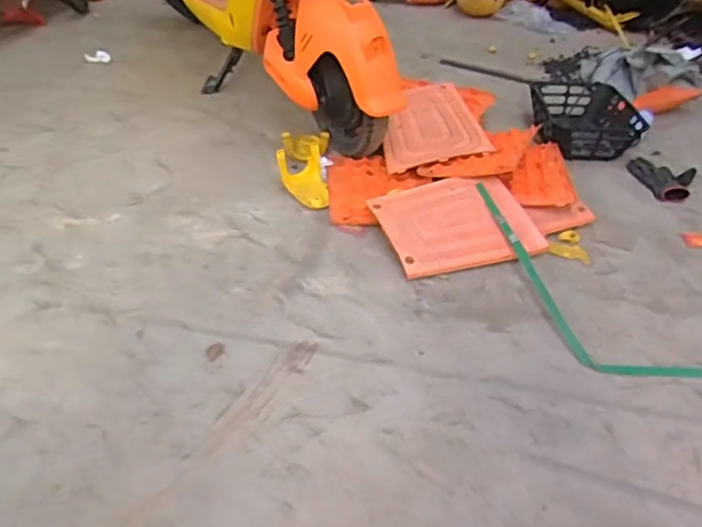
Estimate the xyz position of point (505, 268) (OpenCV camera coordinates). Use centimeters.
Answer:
(32.7, 1.1, 128.0)

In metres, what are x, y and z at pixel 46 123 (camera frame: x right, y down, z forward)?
(-0.867, -0.399, 1.716)

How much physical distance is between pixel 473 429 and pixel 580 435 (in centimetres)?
17.1

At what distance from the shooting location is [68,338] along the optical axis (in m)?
1.071

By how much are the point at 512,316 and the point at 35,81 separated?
1.643 m

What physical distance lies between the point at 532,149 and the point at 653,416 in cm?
83.8

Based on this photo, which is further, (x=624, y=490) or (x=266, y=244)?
(x=266, y=244)

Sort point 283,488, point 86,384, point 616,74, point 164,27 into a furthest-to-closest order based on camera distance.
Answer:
point 164,27
point 616,74
point 86,384
point 283,488

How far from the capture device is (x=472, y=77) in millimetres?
2116

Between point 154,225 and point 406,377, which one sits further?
point 154,225

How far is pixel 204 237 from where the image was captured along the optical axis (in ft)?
4.421

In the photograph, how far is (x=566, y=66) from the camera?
7.445ft

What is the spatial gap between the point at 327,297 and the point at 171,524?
0.514 metres

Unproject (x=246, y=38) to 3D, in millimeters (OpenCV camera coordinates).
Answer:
(-311, -670, 1793)

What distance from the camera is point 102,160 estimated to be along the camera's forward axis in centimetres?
155.9

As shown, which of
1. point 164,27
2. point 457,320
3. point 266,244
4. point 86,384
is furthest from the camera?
point 164,27

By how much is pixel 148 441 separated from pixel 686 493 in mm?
817

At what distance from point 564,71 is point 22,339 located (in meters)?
2.034

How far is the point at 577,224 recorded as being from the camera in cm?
143.5

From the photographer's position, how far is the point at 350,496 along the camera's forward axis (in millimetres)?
859

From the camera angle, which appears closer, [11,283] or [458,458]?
[458,458]

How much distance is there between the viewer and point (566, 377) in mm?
1061

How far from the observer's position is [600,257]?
4.501 feet
